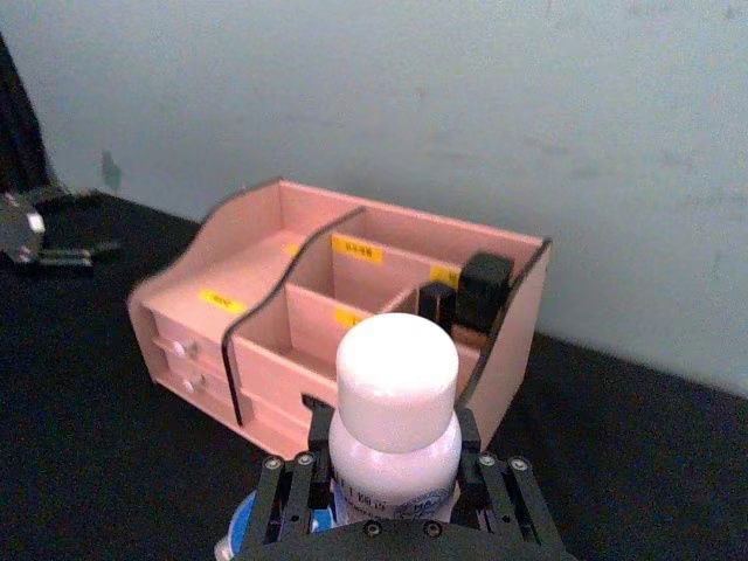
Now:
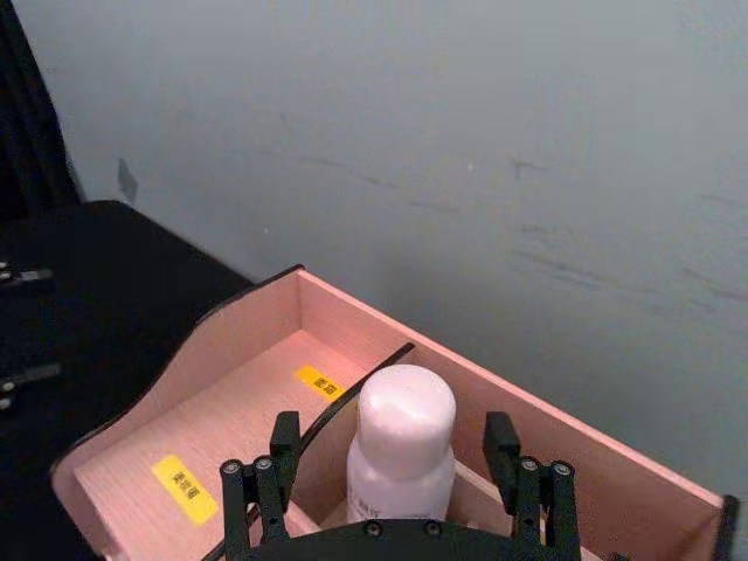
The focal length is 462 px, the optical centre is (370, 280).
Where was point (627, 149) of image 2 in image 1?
[481, 69]
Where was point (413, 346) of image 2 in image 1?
[364, 208]
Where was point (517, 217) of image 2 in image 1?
[425, 129]
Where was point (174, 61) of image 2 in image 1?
[161, 56]
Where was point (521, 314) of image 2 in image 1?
[438, 201]
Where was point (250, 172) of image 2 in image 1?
[229, 138]
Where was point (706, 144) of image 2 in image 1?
[521, 59]
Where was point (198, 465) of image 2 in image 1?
[227, 292]
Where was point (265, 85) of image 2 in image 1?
[240, 65]
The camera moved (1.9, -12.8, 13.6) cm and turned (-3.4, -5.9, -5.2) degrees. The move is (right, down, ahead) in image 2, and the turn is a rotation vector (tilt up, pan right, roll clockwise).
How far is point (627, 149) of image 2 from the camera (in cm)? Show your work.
In image 1: (481, 69)
Lens distortion: small
Corrected for the turn = (481, 69) rotated by (3.4, 5.9, 5.2) degrees = (558, 41)
Shift in y = 41 - 149 = -108 px
Pixels from centre = 41 - 280 = -239 px
Depth = (focal length * move down - pixels from centre * move ahead) / shift = (462 * (-12.8) - (-239) * 13.6) / (-108) = (-5913.6 - (-3250.4)) / (-108) = -2663.2 / (-108) = 24.7 cm
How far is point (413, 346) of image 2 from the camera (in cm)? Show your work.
In image 1: (364, 208)
Lens distortion: small
Corrected for the turn = (364, 208) rotated by (3.4, 5.9, 5.2) degrees = (420, 181)
Shift in y = 181 - 346 = -165 px
Pixels from centre = 181 - 280 = -99 px
Depth = (focal length * move down - pixels from centre * move ahead) / shift = (462 * (-12.8) - (-99) * 13.6) / (-165) = (-5913.6 - (-1346.4)) / (-165) = -4567.2 / (-165) = 27.7 cm
